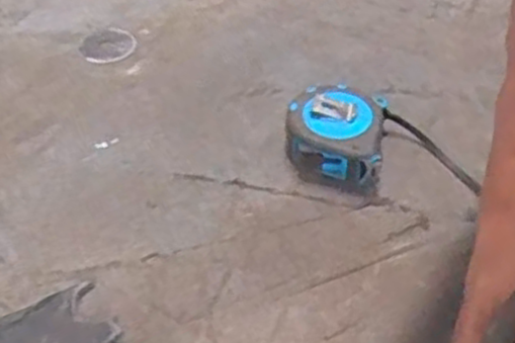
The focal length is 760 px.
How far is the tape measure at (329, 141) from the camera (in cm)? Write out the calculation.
Edge pixels: (339, 85), (339, 191)
Physical size ≈ 8.6 cm
Size in the image = 191 - 85 = 106 px
Distance = focal length × physical size / size in the image = 760 × 8.6 / 106 = 61.7 cm
